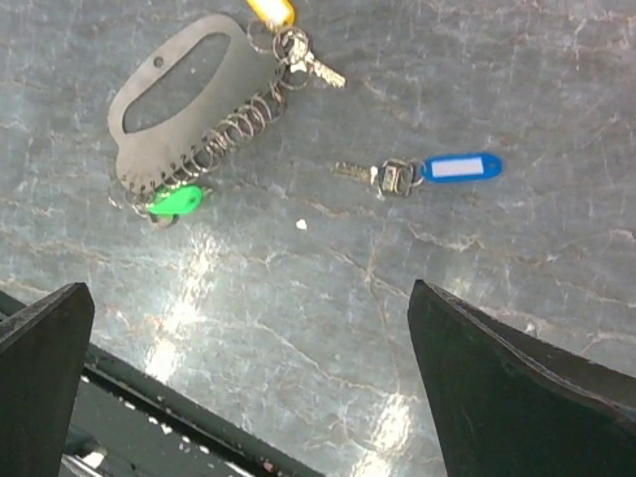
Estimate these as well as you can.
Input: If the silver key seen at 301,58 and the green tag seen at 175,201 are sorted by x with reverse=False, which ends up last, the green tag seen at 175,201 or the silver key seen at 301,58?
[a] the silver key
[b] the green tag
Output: [a] the silver key
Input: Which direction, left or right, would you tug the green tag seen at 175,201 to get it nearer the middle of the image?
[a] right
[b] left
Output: [a] right
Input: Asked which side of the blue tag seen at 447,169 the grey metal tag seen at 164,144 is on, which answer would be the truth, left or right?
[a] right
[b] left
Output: [b] left
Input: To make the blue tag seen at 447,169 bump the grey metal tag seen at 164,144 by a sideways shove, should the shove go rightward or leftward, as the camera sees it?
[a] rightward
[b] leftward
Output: [b] leftward
